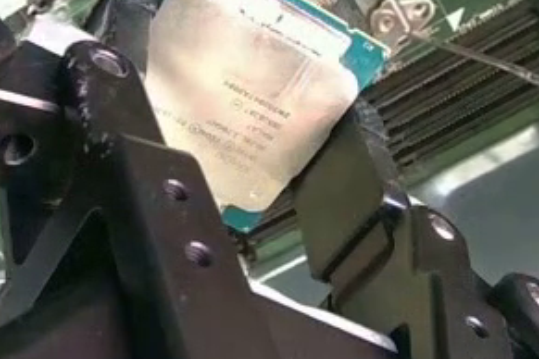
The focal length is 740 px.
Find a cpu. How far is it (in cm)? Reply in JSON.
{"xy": [258, 95], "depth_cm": 14.6}
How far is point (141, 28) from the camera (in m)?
0.135
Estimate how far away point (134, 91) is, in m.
0.112
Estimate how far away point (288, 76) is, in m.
0.144
